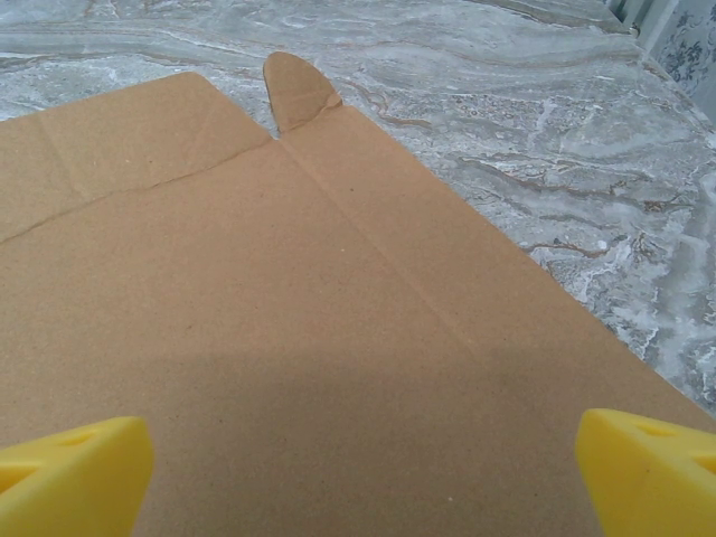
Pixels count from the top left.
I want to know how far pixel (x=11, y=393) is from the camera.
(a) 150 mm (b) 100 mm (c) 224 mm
(a) 150 mm
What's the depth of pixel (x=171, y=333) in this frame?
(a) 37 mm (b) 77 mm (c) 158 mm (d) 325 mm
(c) 158 mm
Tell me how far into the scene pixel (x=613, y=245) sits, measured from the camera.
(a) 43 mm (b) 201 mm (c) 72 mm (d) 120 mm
(b) 201 mm
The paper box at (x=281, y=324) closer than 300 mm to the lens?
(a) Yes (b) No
(a) Yes
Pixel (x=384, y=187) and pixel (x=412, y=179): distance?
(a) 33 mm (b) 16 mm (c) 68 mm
(b) 16 mm
